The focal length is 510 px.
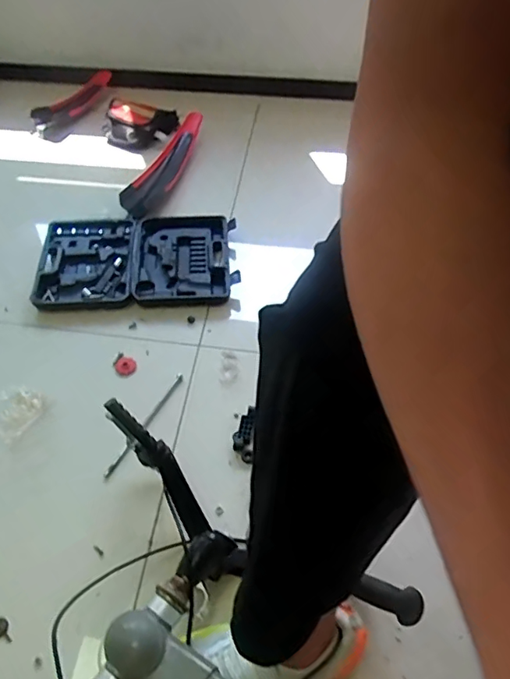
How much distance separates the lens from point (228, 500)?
716 millimetres

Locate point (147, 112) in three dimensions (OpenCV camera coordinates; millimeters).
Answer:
(-290, -603, 1363)

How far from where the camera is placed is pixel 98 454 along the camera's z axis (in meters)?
0.75

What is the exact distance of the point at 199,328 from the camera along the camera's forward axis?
923 millimetres

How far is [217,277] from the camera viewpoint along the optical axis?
1.01m

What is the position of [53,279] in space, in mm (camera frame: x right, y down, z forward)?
(-393, -116, 965)

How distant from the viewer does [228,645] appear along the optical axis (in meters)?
0.52

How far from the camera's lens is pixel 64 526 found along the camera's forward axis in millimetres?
679

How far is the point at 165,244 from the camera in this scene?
3.457 ft

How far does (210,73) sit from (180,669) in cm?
158.1

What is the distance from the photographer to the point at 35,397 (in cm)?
80.0

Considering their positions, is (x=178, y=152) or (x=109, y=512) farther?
(x=178, y=152)

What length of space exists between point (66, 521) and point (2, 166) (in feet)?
3.15

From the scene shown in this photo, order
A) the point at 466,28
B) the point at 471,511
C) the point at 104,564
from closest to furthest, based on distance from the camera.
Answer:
the point at 471,511 → the point at 466,28 → the point at 104,564

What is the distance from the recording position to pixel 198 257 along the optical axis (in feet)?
3.39

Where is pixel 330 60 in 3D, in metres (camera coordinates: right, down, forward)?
(0.264, -1.005, 1.907)

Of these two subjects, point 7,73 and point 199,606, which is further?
point 7,73

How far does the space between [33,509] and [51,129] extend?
105.0 centimetres

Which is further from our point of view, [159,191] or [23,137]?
[23,137]

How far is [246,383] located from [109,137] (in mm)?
889

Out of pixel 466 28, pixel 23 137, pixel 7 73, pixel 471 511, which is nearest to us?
pixel 471 511

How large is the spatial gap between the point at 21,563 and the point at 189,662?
28.8cm

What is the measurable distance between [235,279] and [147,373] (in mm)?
257
